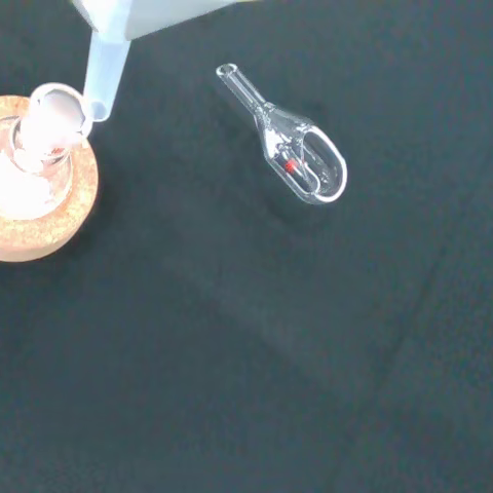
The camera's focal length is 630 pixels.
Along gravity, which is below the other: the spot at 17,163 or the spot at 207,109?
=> It's the spot at 207,109.
